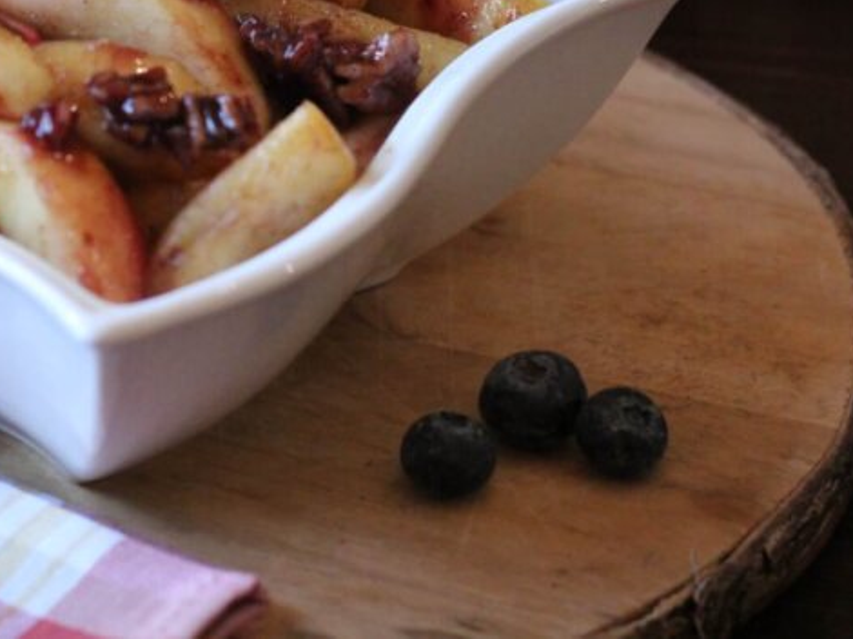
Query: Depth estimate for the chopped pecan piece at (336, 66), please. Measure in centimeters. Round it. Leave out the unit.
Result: 44
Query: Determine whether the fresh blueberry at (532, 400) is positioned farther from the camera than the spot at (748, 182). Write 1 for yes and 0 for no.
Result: 0
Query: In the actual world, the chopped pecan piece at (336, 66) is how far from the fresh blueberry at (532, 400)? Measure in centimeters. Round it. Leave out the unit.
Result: 6
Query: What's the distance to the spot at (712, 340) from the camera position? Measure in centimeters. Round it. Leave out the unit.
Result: 47
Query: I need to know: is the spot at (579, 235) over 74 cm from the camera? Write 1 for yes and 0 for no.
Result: 0
